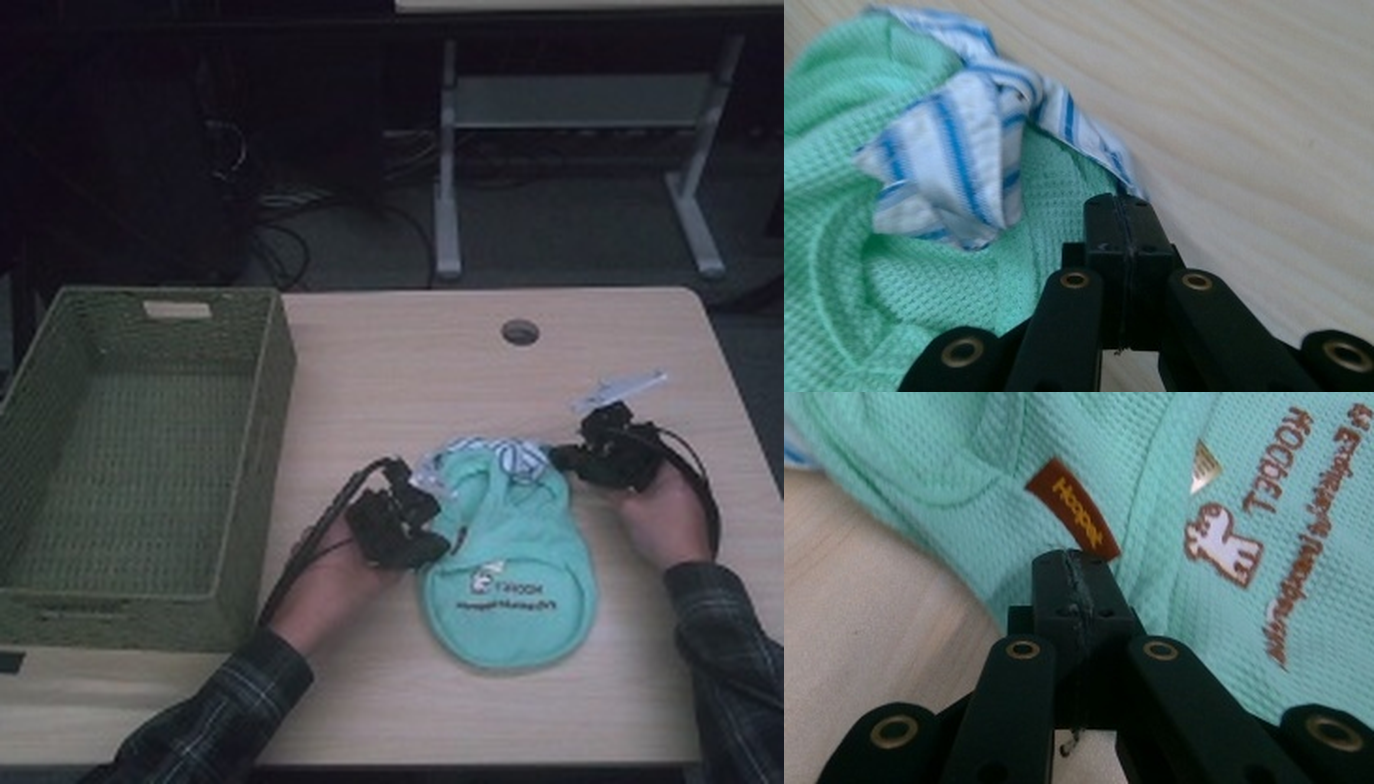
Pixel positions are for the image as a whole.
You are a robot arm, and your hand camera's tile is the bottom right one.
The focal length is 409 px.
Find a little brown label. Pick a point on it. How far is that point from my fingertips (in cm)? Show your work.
Where the fingertips would meet: at (1065, 586), depth ≈ 11.4 cm
Little brown label: at (1078, 513), depth ≈ 9.7 cm
Ahead = object depth - fingertip depth = 9.7 - 11.4 = -1.7 cm
Right of the fingertips ≈ 0.2 cm
Down from the fingertips ≈ -1.8 cm
Straight-line distance = √(ahead² + right² + down²) = √((-1.7)² + 0.2² + (-1.8)²) = 2.5 cm
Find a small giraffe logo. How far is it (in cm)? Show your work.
Location: (1222, 543)
Edges: (1191, 523), (1258, 560)
Size in the image = √((1258 - 1191)² + (560 - 523)²) = 77 px
True size ≈ 1.9 cm
Distance = focal length · true size / size in the image = 409 · 1.9 / 77 = 10.1 cm
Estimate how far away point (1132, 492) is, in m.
0.101
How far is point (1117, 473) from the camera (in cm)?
10.0
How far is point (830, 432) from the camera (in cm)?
11.4
